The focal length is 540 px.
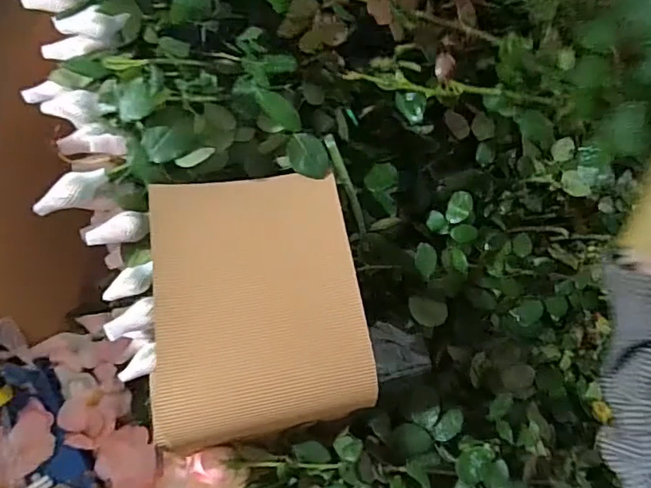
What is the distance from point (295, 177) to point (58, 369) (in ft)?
1.355

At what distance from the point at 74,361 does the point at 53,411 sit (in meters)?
0.069

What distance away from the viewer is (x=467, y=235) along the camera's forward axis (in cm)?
68.9

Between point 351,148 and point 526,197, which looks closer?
point 351,148

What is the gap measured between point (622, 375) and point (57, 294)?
29.04 inches

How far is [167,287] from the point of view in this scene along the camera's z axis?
0.582m

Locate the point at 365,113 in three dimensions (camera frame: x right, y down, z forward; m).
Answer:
(0.053, -0.168, 0.688)

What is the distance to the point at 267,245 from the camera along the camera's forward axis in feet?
2.053

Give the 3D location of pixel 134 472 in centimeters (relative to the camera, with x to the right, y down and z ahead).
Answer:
(-23.5, 28.5, 70.1)

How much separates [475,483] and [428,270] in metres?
0.248

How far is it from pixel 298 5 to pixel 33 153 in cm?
43.1

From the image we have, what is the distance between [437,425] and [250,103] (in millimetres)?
449

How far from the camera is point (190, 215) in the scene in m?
0.624

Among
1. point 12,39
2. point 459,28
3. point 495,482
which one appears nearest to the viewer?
point 495,482

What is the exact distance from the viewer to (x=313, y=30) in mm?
666

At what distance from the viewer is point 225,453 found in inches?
22.86

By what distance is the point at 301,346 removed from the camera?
0.592 meters

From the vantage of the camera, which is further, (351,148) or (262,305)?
(351,148)

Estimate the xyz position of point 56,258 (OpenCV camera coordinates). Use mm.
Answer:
(-383, 20, 813)

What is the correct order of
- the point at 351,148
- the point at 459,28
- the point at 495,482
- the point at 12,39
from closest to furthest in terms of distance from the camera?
1. the point at 495,482
2. the point at 459,28
3. the point at 351,148
4. the point at 12,39

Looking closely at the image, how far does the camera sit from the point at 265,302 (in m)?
0.602

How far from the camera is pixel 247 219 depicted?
2.085 feet
